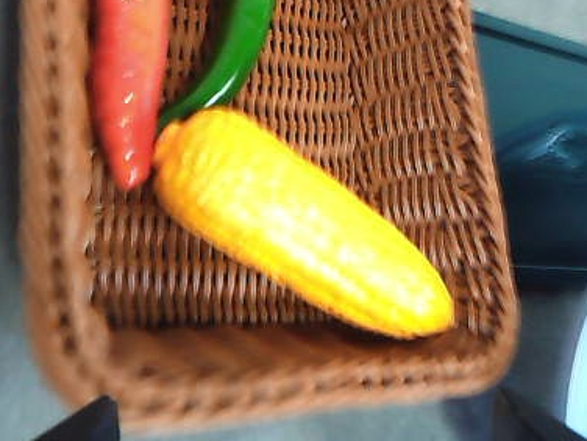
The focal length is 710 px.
What's the distance to the orange-yellow corn located at <297, 232> from the camera position?
approx. 0.262 metres

What is the distance between the camera and the brown wicker basket located at <264, 382>?
approx. 0.231 metres

Looking at this photo, is the spot at <519, 25> farther from the camera than the spot at <38, 277>?
yes

How much extra distance from the camera does the spot at <397, 74> have compared with the spot at <372, 297>?
approx. 0.069 metres

Give me the difference in range between the spot at <565, 297> and the spot at <397, 57>, the first being farther.
approx. 0.065 metres

